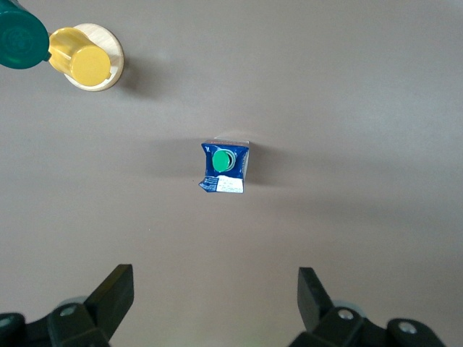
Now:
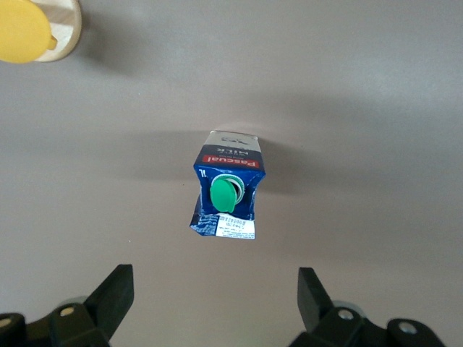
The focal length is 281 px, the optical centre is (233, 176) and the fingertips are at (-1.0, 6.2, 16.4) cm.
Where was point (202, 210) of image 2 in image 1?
[207, 174]
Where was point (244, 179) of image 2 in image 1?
[235, 152]
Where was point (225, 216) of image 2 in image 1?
[222, 178]
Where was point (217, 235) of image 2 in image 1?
[217, 190]
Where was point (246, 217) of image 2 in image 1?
[237, 176]
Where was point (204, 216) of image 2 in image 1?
[208, 177]
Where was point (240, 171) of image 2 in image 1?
[232, 147]
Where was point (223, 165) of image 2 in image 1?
[221, 145]
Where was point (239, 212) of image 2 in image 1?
[232, 174]
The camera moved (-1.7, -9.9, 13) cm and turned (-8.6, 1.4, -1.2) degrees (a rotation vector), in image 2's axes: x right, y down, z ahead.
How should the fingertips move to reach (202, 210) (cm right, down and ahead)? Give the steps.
In image 1: (207, 174)
Lens distortion: small
Without the rotation = (207, 174) rotated by (8.6, -1.4, 1.2) degrees = (200, 131)
Shift in y = 131 - 210 = -79 px
Pixels from centre = 131 - 176 = -45 px
Depth = (focal length × move down - pixels from centre × move ahead) / shift = (281 × (-9.9) - (-45) × 13) / (-79) = (-2781.9 - (-585)) / (-79) = -2196.9 / (-79) = 27.8 cm
Right of the camera = (x - centre x) × depth / focal length = (202 - 233) × 27.8 / 281 = -3.1 cm
Down from the camera = (y - centre y) × depth / focal length = (210 - 176) × 27.8 / 281 = 3.4 cm
From the fingertips = (right, down, depth) - fingertips = (-3.1, 3.4, 27.8) - (-1.0, 6.2, 16.4) = (-2.1, -2.8, 11.4) cm
Is that point where the fingertips would close? no
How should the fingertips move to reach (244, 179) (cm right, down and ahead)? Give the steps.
In image 1: (235, 152)
Lens distortion: small
Without the rotation = (235, 152) rotated by (8.6, -1.4, 1.2) degrees = (229, 109)
Shift in y = 109 - 179 = -70 px
Pixels from centre = 109 - 176 = -67 px
Depth = (focal length × move down - pixels from centre × move ahead) / shift = (281 × (-9.9) - (-67) × 13) / (-70) = (-2781.9 - (-871)) / (-70) = -1910.9 / (-70) = 27.3 cm
Right of the camera = (x - centre x) × depth / focal length = (244 - 233) × 27.3 / 281 = 1.1 cm
Down from the camera = (y - centre y) × depth / focal length = (179 - 176) × 27.3 / 281 = 0.3 cm
From the fingertips = (right, down, depth) - fingertips = (1.1, 0.3, 27.3) - (-1.0, 6.2, 16.4) = (2.1, -5.9, 10.9) cm
Is that point where the fingertips would close? no
